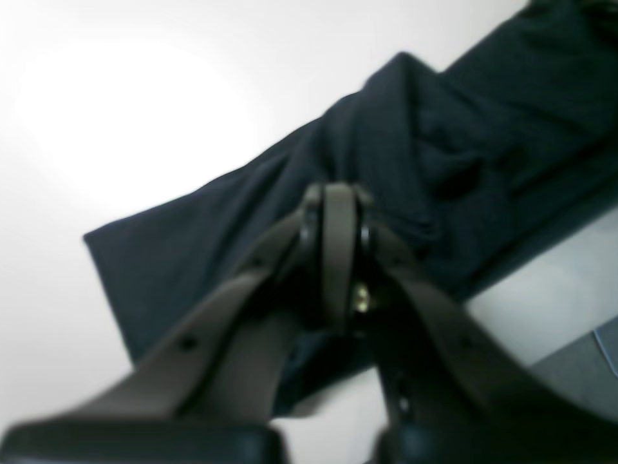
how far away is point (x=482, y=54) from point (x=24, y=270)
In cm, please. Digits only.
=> 29.3
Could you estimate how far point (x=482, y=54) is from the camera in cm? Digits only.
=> 19.8
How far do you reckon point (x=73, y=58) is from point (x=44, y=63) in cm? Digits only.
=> 1.7
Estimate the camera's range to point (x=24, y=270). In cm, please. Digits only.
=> 21.1
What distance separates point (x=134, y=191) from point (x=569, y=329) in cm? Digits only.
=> 27.0
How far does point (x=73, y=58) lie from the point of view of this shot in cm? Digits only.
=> 21.0
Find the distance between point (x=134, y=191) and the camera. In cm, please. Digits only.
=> 20.9
